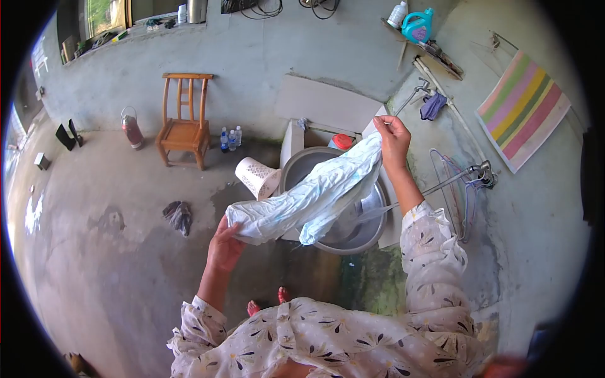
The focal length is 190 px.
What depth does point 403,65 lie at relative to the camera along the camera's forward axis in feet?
3.590

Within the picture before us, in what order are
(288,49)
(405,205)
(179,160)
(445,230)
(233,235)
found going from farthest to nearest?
(179,160) > (288,49) > (233,235) > (405,205) > (445,230)

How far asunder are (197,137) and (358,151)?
1194mm

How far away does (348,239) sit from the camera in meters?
1.079

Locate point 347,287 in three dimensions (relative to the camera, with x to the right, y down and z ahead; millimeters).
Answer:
(371, 875, 1333)

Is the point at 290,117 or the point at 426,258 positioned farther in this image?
the point at 290,117

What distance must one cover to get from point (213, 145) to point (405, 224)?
71.77 inches

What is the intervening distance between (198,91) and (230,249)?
4.228 feet

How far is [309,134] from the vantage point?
5.094 feet

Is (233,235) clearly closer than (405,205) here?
No

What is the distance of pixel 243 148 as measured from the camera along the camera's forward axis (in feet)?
5.533

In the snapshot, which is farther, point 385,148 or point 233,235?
point 233,235

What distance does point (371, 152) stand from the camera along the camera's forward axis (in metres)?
0.396

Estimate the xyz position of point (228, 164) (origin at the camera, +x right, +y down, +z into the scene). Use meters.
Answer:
(-0.626, -0.117, 1.586)

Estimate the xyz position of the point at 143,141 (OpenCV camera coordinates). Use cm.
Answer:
(-158.2, -36.4, 145.0)

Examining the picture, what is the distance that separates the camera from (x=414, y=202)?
13.66 inches

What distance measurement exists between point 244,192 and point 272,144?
554 millimetres

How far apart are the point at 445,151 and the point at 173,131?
70.98 inches

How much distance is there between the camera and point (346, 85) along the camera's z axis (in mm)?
1309

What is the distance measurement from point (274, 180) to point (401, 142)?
1.261 meters

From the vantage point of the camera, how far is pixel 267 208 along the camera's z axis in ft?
1.408

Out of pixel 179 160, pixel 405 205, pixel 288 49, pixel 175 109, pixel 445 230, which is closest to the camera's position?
pixel 445 230

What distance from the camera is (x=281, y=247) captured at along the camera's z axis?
4.532 feet
